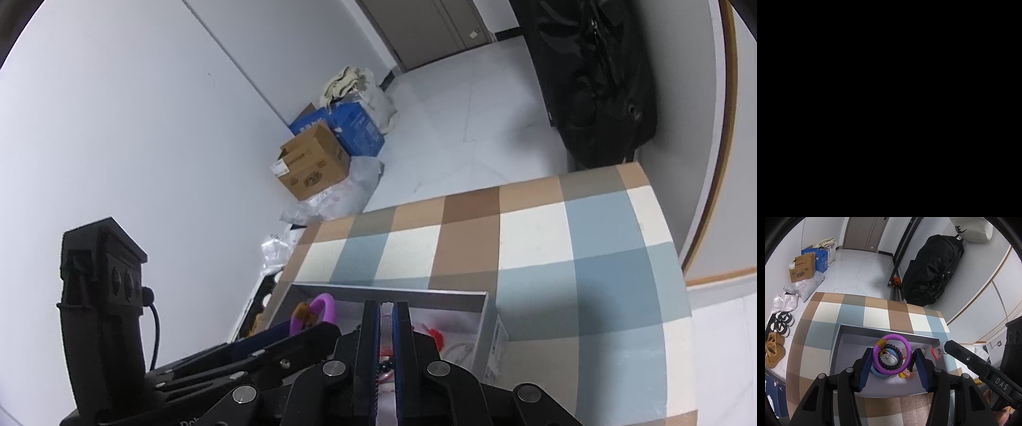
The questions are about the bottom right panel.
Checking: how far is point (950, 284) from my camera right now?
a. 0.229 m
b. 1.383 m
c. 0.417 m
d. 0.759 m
c. 0.417 m
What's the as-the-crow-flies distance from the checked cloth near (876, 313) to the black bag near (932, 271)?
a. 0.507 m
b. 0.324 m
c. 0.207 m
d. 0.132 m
b. 0.324 m
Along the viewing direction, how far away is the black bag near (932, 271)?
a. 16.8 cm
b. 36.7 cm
b. 36.7 cm
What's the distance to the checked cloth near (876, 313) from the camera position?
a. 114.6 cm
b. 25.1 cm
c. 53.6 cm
b. 25.1 cm
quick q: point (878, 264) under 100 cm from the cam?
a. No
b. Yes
a. No
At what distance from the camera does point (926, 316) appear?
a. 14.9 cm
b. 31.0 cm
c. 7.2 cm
b. 31.0 cm
